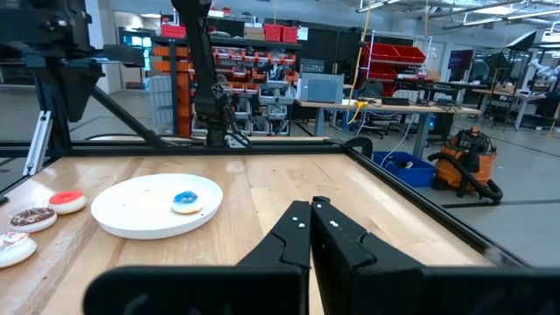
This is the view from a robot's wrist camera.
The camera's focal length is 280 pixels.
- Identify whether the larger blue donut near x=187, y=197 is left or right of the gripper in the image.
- left
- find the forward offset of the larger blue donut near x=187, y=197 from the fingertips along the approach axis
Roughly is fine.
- approximately 0.31 m
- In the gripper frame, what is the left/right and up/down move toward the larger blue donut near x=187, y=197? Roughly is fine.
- 0.16 m to the left, 0.16 m down
